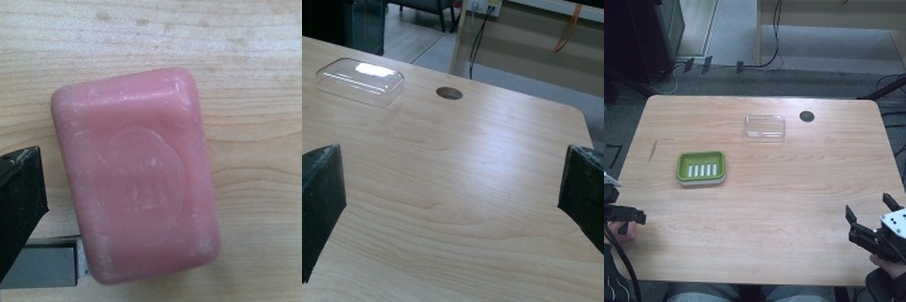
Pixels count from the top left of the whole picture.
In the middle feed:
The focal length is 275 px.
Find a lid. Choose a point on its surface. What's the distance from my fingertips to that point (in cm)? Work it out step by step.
Where the fingertips would meet: pixel (458, 166), depth ≈ 11.2 cm
Lid: pixel (360, 79), depth ≈ 43.4 cm
Forward = object depth - fingertip depth = 43.4 - 11.2 = 32.2 cm
Right of the fingertips ≈ -13.1 cm
Down from the fingertips ≈ -11.9 cm
Total distance = sqrt(forward^2 + right^2 + down^2) = sqrt(32.2^2 + (-13.1)^2 + (-11.9)^2) = 36.7 cm
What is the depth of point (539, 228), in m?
0.283
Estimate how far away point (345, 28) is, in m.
1.649
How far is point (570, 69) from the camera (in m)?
1.390
